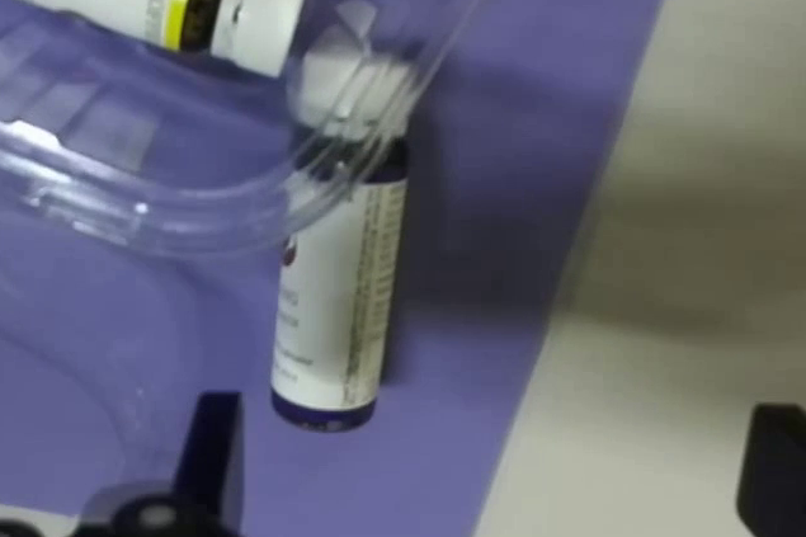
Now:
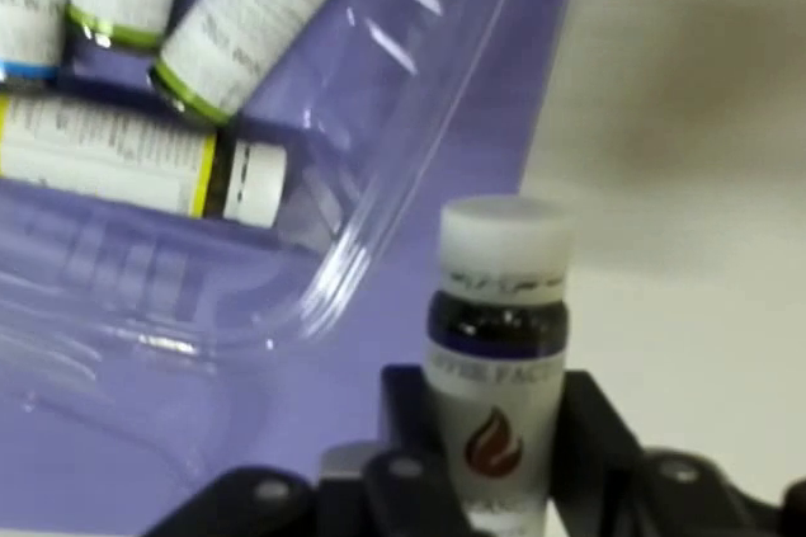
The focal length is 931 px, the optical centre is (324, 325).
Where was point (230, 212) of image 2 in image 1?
[220, 44]
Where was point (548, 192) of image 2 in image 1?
[672, 87]
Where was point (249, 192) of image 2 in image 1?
[250, 13]
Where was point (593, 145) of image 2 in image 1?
[743, 24]
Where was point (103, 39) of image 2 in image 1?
out of view
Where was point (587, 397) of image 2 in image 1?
on the gripper
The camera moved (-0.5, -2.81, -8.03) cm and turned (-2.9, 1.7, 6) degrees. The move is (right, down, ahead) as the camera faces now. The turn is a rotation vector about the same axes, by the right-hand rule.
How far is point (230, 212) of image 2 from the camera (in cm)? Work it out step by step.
In image 1: (220, 44)
Lens distortion: small
Corrected for the turn = (220, 44) rotated by (2.9, -1.7, -6) degrees = (158, 5)
Shift in y = 5 - 212 = -207 px
Pixels from centre = 5 - 325 = -320 px
Depth = (focal length · move down - pixels from centre · move ahead) / shift = (931 · (-2.81) - (-320) · (-8.03)) / (-207) = (-2616.11 - 2569.6) / (-207) = -5185.71 / (-207) = 25.1 cm
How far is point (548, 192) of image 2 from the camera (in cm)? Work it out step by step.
In image 1: (672, 87)
Lens distortion: small
Corrected for the turn = (672, 87) rotated by (2.9, -1.7, -6) degrees = (617, 5)
Shift in y = 5 - 192 = -187 px
Pixels from centre = 5 - 325 = -320 px
Depth = (focal length · move down - pixels from centre · move ahead) / shift = (931 · (-2.81) - (-320) · (-8.03)) / (-187) = (-2616.11 - 2569.6) / (-187) = -5185.71 / (-187) = 27.7 cm
